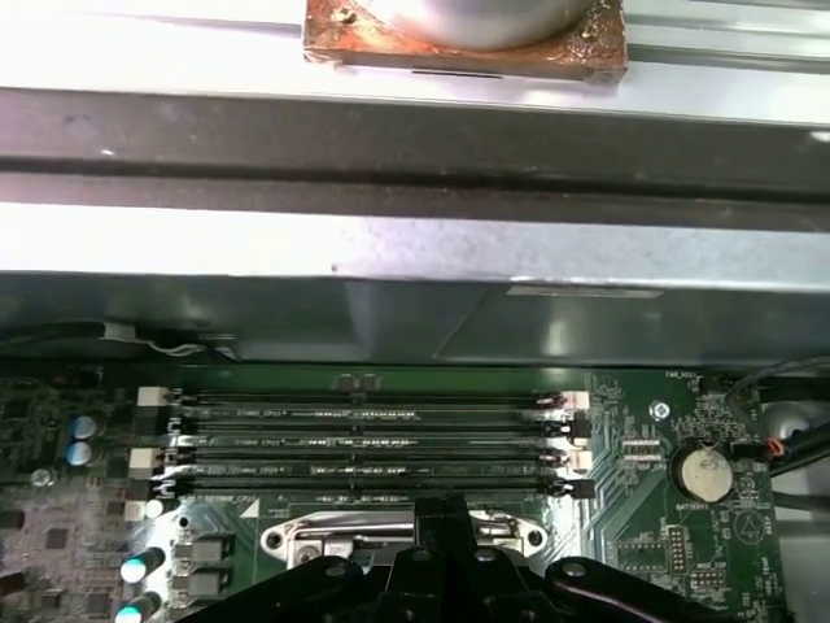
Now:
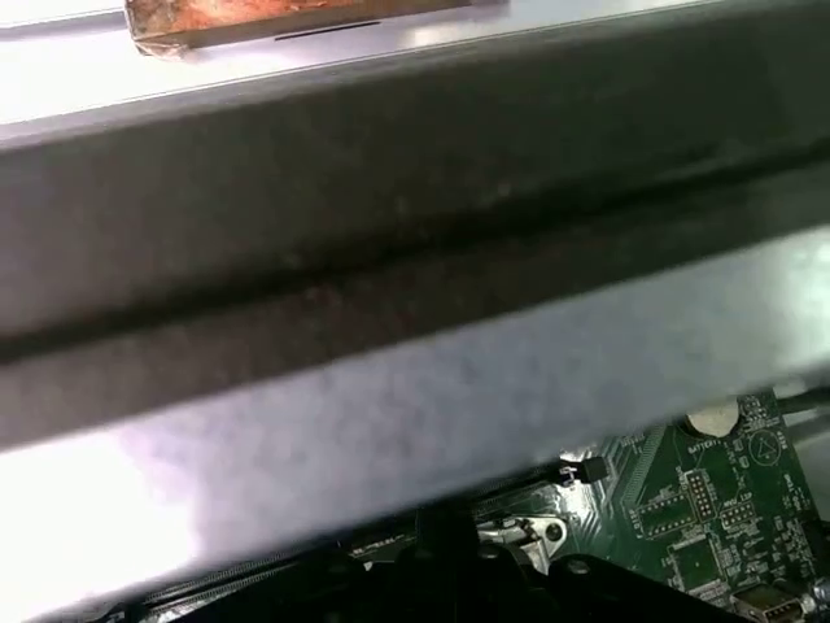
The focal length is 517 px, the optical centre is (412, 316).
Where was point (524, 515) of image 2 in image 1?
[513, 515]
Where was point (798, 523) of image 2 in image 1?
[764, 606]
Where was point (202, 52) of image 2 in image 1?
[351, 68]
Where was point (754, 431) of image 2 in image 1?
[742, 509]
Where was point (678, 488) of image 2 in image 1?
[658, 537]
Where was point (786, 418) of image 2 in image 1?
[779, 511]
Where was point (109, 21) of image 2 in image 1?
[288, 30]
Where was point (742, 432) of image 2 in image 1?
[731, 506]
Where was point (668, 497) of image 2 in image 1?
[646, 542]
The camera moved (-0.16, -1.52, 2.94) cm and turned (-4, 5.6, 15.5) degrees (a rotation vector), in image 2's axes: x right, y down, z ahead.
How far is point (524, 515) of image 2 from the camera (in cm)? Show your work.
Match in image 1: (513, 515)
Lens distortion: small
Without the rotation = (513, 515) rotated by (4, -5.6, -15.5) degrees = (503, 446)
Disparity in y = 446 - 515 = -69 px
Pixels from centre = 446 - 316 = 130 px
Depth = (focal length × move down - pixels from centre × move ahead) / disparity = (517 × (-1.52) - 130 × 2.94) / (-69) = (-785.84 - 382.2) / (-69) = -1168.04 / (-69) = 16.9 cm
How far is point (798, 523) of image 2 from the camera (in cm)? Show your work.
Match in image 1: (764, 606)
Lens distortion: small
Without the rotation = (764, 606) rotated by (4, -5.6, -15.5) degrees = (739, 457)
Disparity in y = 457 - 523 = -66 px
Pixels from centre = 457 - 316 = 141 px
Depth = (focal length × move down - pixels from centre × move ahead) / disparity = (517 × (-1.52) - 141 × 2.94) / (-66) = (-785.84 - 414.54) / (-66) = -1200.38 / (-66) = 18.2 cm
